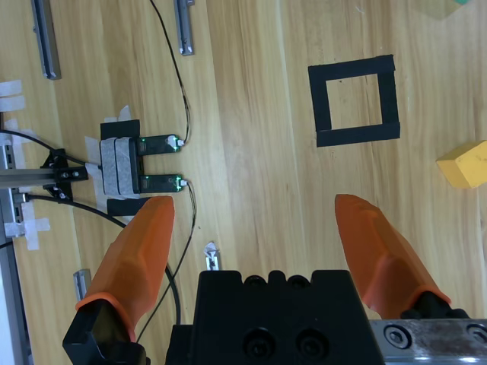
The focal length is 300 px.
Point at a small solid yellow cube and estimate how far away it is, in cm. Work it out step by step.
Position in the image: (464, 165)
Opposite edges: (461, 146), (461, 187)
Apparent size = 187 - 146 = 41 px
Actual size ≈ 4.8 cm
Depth = focal length · actual size / apparent size = 300 · 4.8 / 41 = 35.1 cm
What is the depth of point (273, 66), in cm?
37.6
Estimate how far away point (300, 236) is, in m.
0.389
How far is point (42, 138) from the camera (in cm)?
41.3
